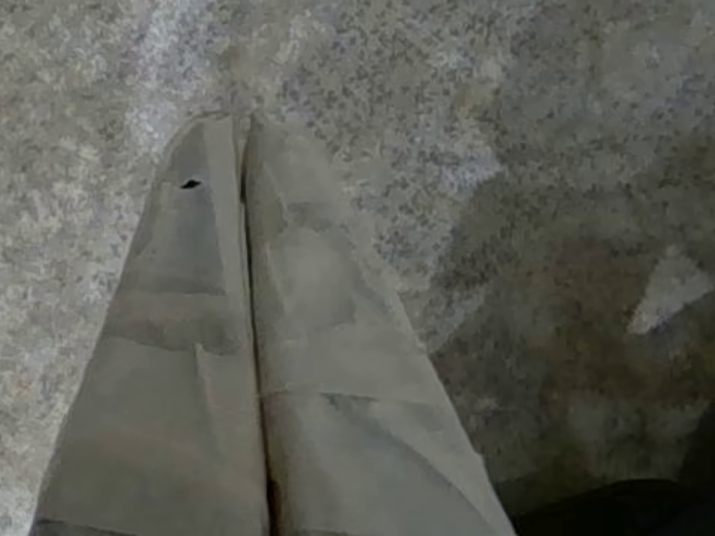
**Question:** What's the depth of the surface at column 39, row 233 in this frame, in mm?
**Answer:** Close to 485 mm.

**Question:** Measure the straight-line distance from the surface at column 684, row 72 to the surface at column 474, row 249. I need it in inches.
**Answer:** Roughly 5.3 in.

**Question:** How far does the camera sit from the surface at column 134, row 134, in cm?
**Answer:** It's about 47.9 cm away.

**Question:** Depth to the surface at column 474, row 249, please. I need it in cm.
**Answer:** The camera is 52.8 cm from the surface at column 474, row 249.

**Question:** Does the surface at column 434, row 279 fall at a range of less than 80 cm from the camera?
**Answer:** Yes

